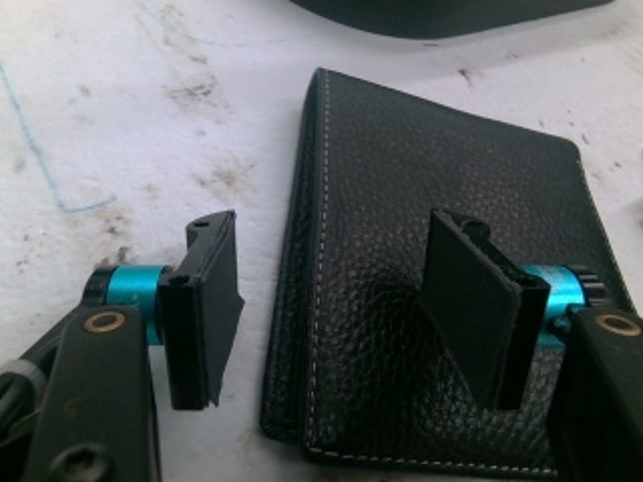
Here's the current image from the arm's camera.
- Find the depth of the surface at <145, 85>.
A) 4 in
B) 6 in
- B) 6 in
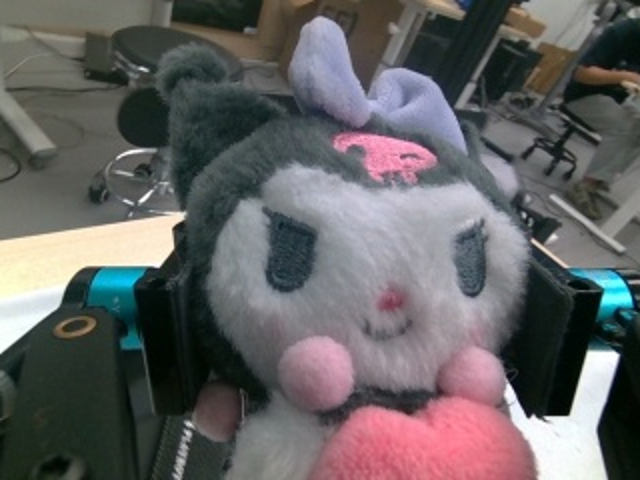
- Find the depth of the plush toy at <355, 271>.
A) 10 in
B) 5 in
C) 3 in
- C) 3 in
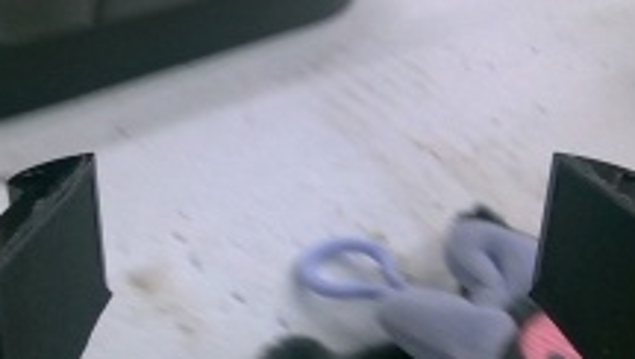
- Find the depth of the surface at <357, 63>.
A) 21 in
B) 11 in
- B) 11 in
